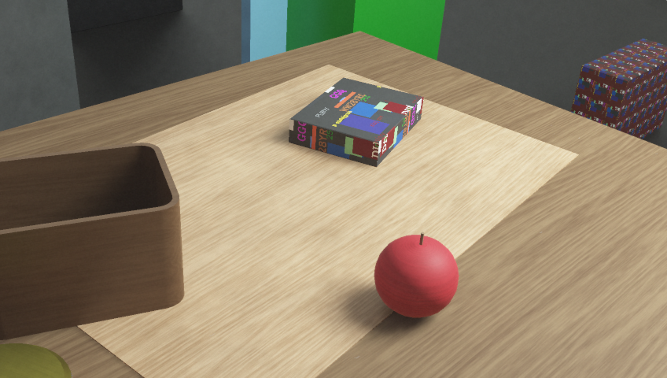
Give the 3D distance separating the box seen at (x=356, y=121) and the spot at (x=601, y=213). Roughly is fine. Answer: ~0.26m
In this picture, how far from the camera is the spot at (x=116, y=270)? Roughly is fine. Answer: ~0.53m
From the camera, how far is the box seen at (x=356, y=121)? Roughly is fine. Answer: ~0.79m
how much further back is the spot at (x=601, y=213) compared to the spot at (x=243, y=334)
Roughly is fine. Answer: ~0.18m
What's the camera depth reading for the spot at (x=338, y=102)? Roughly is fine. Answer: ~0.83m
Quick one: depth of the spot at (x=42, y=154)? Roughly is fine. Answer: ~0.57m
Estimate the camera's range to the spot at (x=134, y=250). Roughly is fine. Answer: ~0.52m
